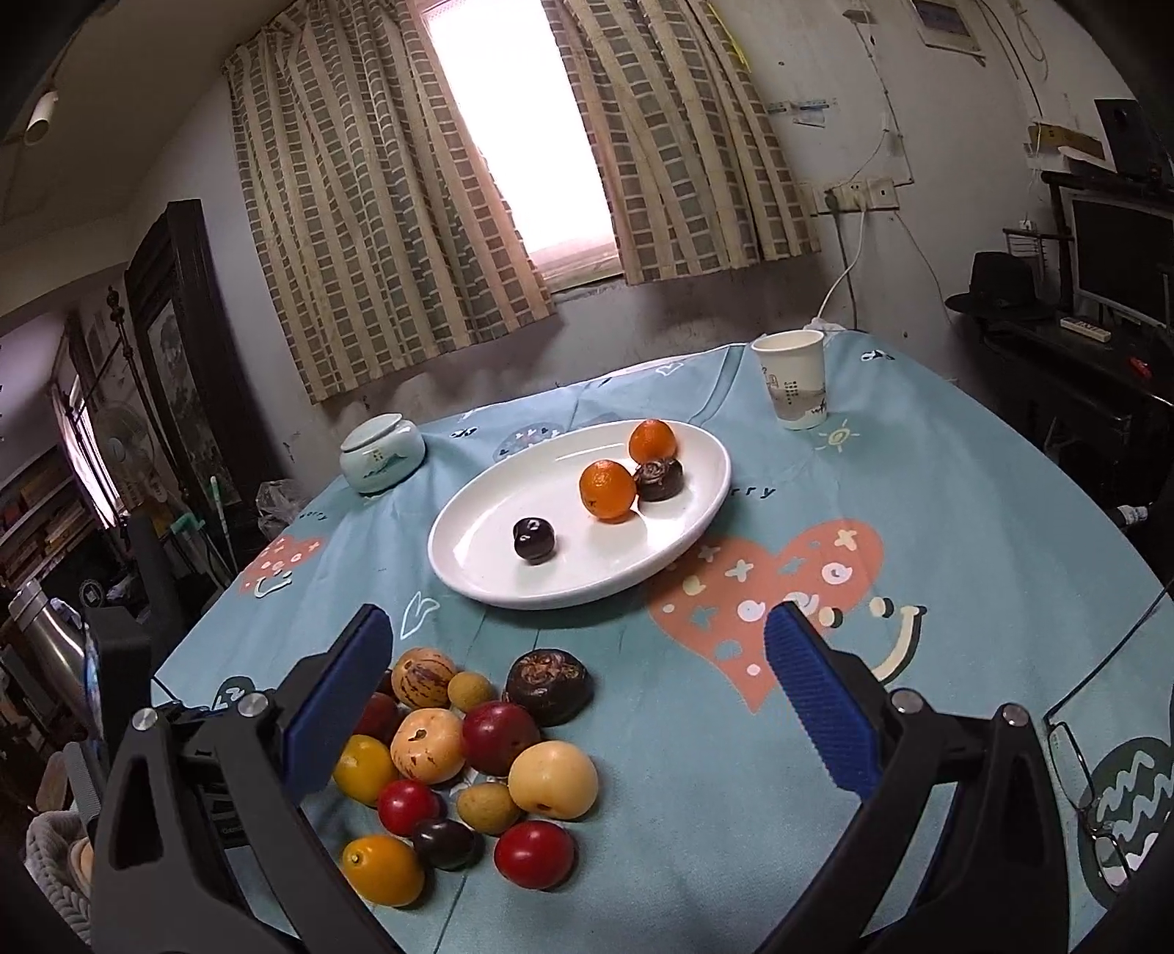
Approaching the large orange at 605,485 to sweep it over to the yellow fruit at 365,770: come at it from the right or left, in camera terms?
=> right
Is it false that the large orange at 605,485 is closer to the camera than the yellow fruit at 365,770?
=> yes
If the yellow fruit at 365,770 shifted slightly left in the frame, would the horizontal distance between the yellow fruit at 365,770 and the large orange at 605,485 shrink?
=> no
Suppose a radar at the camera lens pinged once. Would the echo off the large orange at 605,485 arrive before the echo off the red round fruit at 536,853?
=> no
